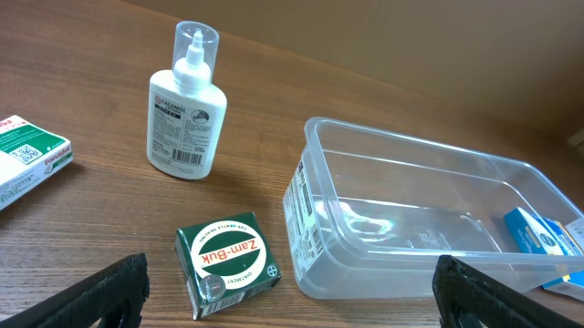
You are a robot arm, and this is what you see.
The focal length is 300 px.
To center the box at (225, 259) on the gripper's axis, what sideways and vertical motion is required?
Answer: To line the gripper up with the box at (225, 259) in its own frame, it should move 48 mm to the left and 84 mm down.
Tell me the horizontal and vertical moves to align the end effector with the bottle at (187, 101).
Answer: I'd say 80 mm to the left and 16 mm up.
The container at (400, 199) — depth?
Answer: Its depth is about 363 mm.
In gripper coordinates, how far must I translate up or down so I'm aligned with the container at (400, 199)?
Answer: The up/down move of the end effector in its own frame that lines it up with the container at (400, 199) is 126 mm down.
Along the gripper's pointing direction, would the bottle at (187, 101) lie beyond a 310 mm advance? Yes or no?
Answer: No
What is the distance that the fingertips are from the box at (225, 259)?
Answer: roughly 133 mm
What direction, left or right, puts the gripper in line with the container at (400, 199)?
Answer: Easy: right.
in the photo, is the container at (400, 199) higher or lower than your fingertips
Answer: In the photo, the container at (400, 199) appears higher than the fingertips.
